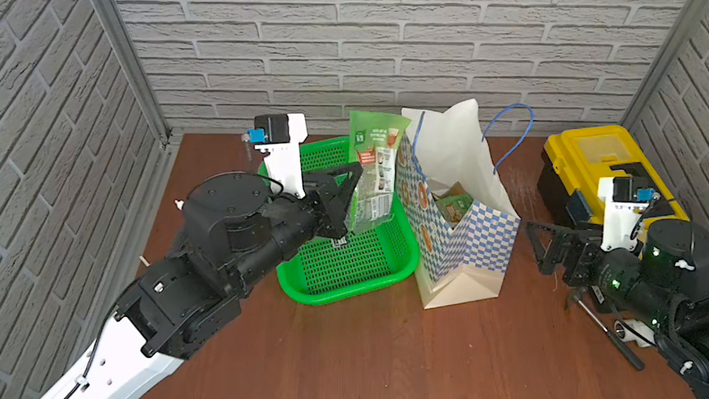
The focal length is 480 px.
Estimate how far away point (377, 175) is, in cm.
64.2
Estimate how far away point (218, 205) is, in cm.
41.2
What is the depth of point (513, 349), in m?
0.886
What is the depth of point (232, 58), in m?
1.102
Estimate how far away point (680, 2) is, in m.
0.983
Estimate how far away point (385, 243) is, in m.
1.015
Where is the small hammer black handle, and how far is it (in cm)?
(577, 294), 94.5 cm
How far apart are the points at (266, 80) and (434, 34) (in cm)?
40.9
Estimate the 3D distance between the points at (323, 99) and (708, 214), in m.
0.860
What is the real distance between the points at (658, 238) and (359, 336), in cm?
56.9
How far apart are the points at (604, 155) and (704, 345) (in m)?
0.564
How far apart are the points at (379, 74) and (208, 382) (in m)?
0.734
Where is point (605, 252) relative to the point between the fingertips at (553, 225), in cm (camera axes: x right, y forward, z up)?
2.4, -10.2, -2.4
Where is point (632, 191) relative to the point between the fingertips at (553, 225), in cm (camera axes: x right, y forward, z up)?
4.6, -12.3, 5.1
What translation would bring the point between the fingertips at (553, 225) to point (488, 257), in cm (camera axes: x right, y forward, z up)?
-5.3, 16.1, -7.2
